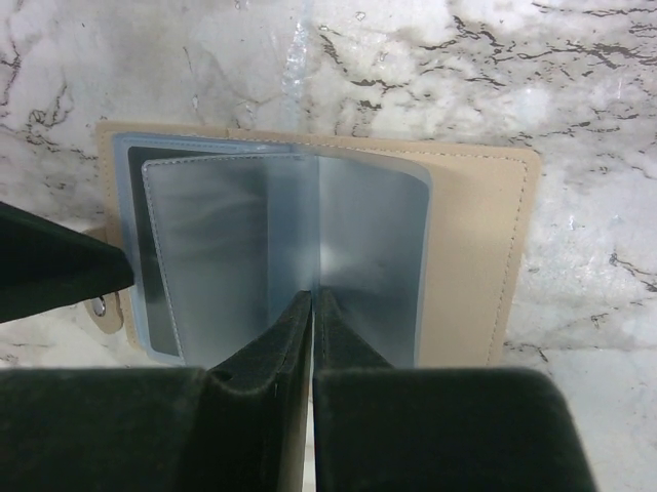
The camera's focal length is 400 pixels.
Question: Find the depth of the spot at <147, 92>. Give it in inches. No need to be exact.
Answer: 6 inches

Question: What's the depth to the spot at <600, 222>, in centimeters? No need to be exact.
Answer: 12 centimeters

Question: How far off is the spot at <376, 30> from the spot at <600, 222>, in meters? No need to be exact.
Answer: 0.09 meters

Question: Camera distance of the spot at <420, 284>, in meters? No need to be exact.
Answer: 0.14 meters

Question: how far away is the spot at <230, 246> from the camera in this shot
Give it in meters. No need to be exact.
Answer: 0.15 meters

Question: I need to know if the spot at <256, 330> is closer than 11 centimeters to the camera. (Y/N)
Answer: N

